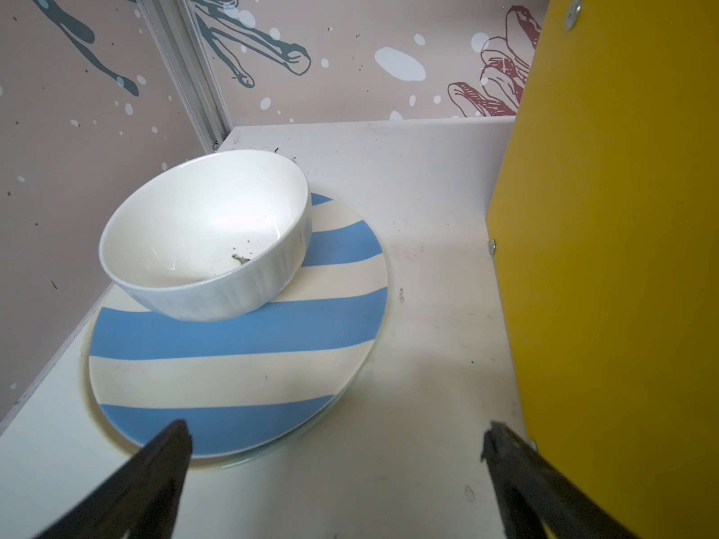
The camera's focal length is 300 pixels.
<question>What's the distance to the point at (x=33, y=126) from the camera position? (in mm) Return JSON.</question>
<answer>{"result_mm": 235}</answer>
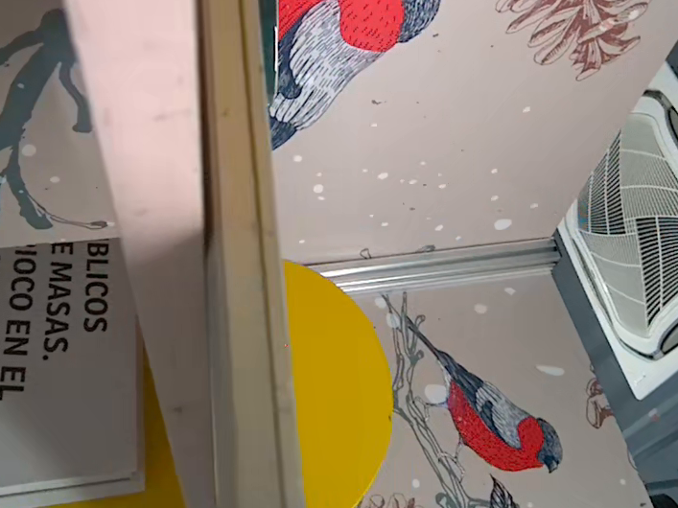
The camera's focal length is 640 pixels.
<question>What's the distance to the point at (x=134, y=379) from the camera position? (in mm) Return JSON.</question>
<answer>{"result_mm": 412}</answer>
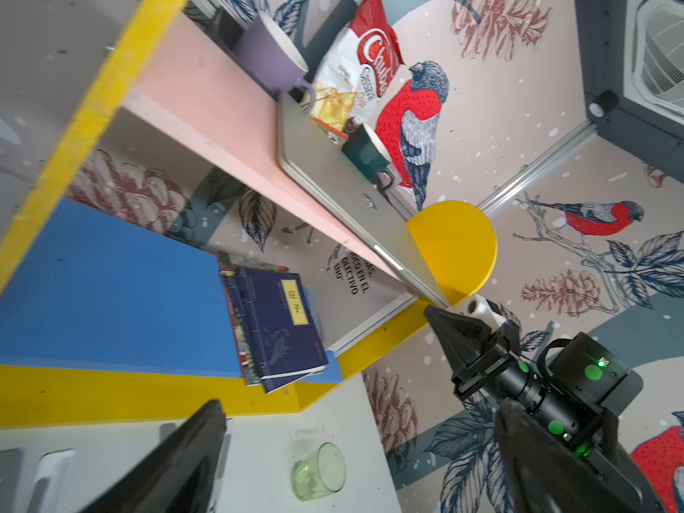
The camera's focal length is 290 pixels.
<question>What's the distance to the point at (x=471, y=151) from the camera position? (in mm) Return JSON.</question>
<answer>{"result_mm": 762}</answer>
